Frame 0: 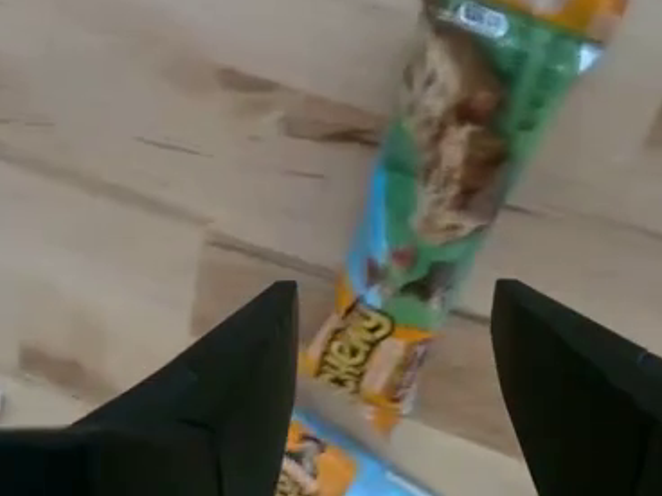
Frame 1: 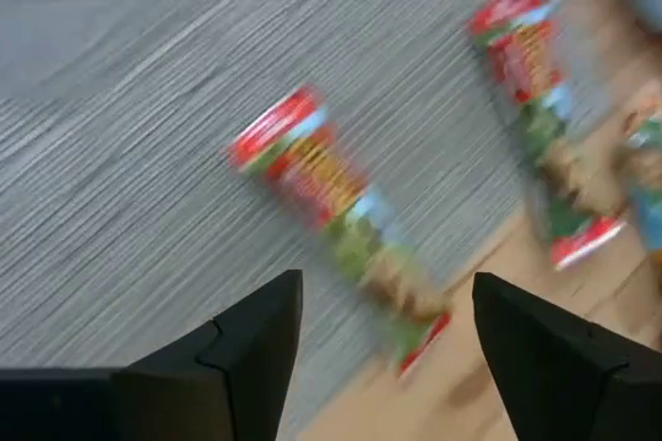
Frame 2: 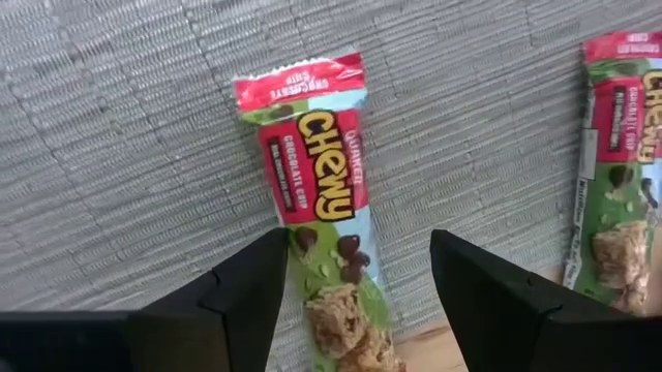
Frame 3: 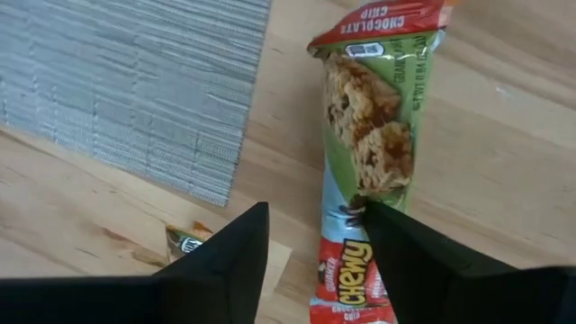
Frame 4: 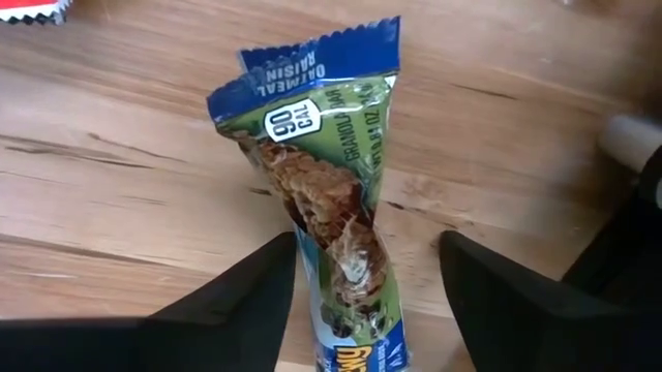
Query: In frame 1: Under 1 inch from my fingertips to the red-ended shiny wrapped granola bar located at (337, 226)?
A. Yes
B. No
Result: B
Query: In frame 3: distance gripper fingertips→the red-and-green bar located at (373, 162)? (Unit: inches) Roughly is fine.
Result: 1 inch
